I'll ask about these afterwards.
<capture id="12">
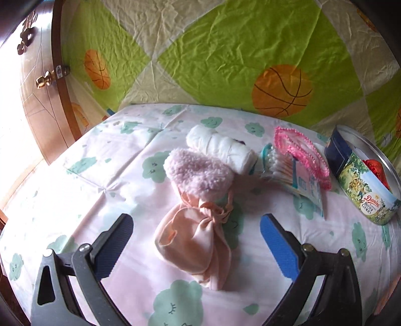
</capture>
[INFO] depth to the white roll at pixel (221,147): 16.3 centimetres
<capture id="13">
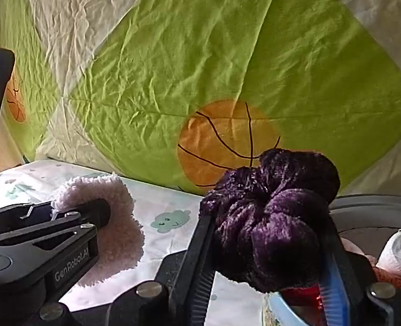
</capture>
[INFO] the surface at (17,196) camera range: 48.5 centimetres
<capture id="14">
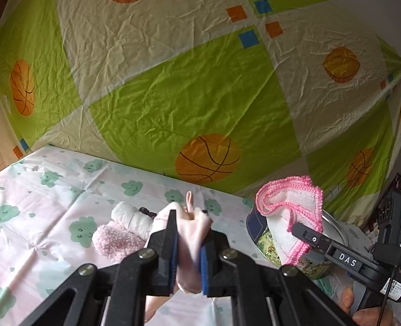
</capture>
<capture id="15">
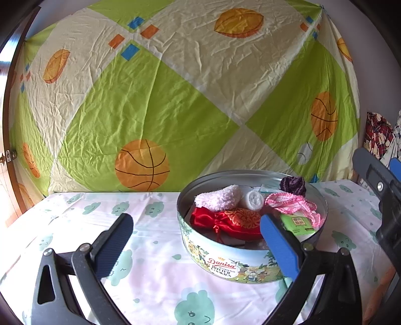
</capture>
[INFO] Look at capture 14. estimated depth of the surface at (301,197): 22.4 centimetres
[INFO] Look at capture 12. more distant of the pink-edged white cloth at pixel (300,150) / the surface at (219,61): the surface at (219,61)
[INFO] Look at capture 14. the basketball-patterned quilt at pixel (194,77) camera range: 37.4 centimetres
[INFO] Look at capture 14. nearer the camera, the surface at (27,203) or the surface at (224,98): the surface at (27,203)
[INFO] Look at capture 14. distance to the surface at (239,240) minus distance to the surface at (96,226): 9.8 centimetres
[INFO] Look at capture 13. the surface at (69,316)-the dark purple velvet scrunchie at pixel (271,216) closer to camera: the surface at (69,316)
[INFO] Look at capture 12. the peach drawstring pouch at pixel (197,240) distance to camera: 11.9 centimetres
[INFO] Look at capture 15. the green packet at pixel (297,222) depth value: 19.8 centimetres
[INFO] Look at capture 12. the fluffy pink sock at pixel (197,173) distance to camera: 14.4 centimetres
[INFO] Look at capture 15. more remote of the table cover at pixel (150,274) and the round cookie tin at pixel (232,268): the table cover
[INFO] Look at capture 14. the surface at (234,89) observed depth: 39.1 centimetres
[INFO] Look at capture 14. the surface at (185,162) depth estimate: 46.1 centimetres
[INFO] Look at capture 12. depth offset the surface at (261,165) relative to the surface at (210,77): -14.0 centimetres
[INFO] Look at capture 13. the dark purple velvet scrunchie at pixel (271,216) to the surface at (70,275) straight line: 8.9 centimetres
